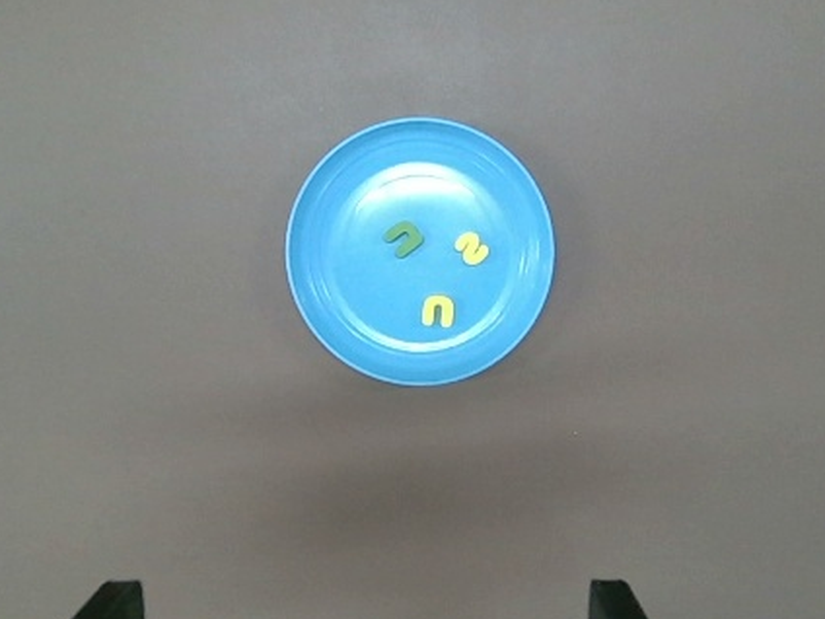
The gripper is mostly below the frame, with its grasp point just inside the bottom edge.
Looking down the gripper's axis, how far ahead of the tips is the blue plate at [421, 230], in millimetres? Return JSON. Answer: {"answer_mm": 416}
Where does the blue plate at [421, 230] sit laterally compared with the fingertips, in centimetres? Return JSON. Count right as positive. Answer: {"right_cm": 1.3}
